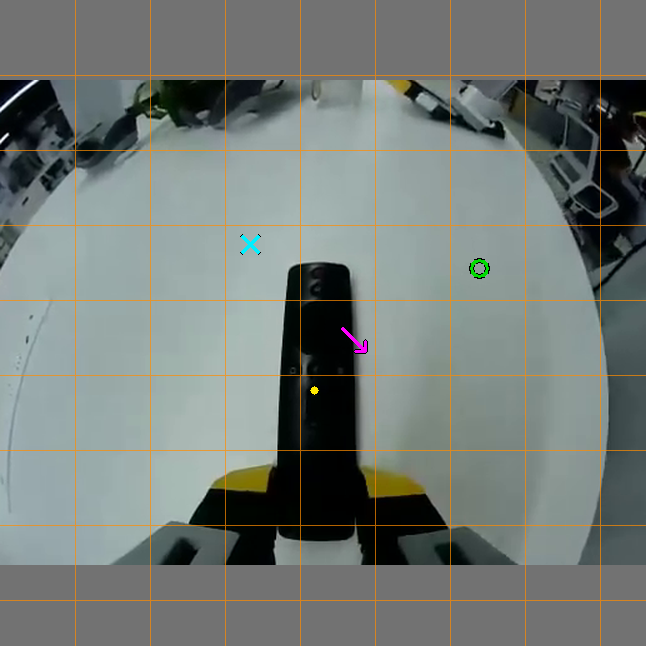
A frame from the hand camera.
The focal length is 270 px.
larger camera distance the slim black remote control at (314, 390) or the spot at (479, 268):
The spot at (479, 268).
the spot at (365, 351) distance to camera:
14 cm.
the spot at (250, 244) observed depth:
18 cm.
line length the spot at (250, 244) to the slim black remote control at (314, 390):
12 cm.
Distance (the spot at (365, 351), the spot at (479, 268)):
11 cm.
